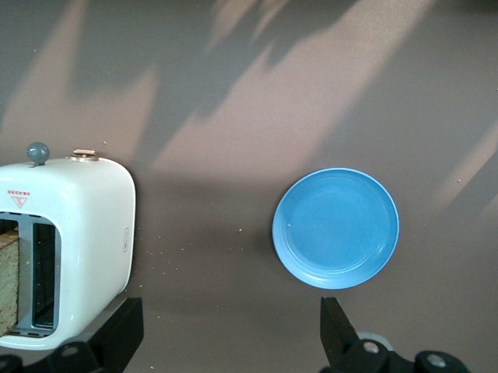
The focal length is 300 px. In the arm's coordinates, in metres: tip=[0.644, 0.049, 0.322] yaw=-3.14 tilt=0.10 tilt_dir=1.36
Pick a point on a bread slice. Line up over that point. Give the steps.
Bread slice: pixel (9, 240)
Where the gripper would land: (249, 190)
Gap right in the image ≈ -0.261 m
Gap up in the image ≈ -0.020 m
Image right, in the arm's axes = (cos(yaw), sin(yaw)) = (cos(-3.14), sin(-3.14)) = (-1.000, -0.002)
Image up, in the arm's axes = (-sin(yaw), cos(yaw)) = (0.002, -1.000)
Move = gap right · image right + gap up · image up = -0.261 · (-1.000, -0.002) + (-0.020) · (0.002, -1.000) = (0.261, 0.021) m
Target = tip + move = (0.644, 0.049) + (0.261, 0.021) = (0.905, 0.070) m
Distance to move = √(0.261² + 0.021²) = 0.262 m
Lined up before moving (within 0.02 m)? 0.262 ≥ 0.02, so no
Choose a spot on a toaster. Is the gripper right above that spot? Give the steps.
Toaster: pixel (68, 206)
Where the gripper would land: (249, 190)
Gap right in the image ≈ -0.195 m
Gap up in the image ≈ 0.016 m, after correcting for the viewing angle (in raw pixels, the point is below the landing spot)
Image right, in the arm's axes = (cos(yaw), sin(yaw)) = (cos(-3.14), sin(-3.14)) = (-1.000, -0.002)
Image up, in the arm's axes = (-sin(yaw), cos(yaw)) = (0.002, -1.000)
Move = gap right · image right + gap up · image up = -0.195 · (-1.000, -0.002) + 0.016 · (0.002, -1.000) = (0.195, -0.016) m
Target = tip + move = (0.644, 0.049) + (0.195, -0.016) = (0.839, 0.033) m
Distance to move = √(0.195² + (-0.016)²) = 0.196 m
Lined up (within 0.02 m)? 0.196 ≥ 0.02, so no
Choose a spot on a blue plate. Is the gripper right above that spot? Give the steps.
Blue plate: pixel (336, 221)
Where the gripper would land: (249, 190)
Gap right in the image ≈ 0.141 m
Gap up in the image ≈ -0.052 m
Image right, in the arm's axes = (cos(yaw), sin(yaw)) = (cos(-3.14), sin(-3.14)) = (-1.000, -0.002)
Image up, in the arm's axes = (-sin(yaw), cos(yaw)) = (0.002, -1.000)
Move = gap right · image right + gap up · image up = 0.141 · (-1.000, -0.002) + (-0.052) · (0.002, -1.000) = (-0.141, 0.052) m
Target = tip + move = (0.644, 0.049) + (-0.141, 0.052) = (0.503, 0.101) m
Distance to move = √((-0.141)² + 0.052²) = 0.150 m
Lined up (within 0.02 m)? 0.150 ≥ 0.02, so no
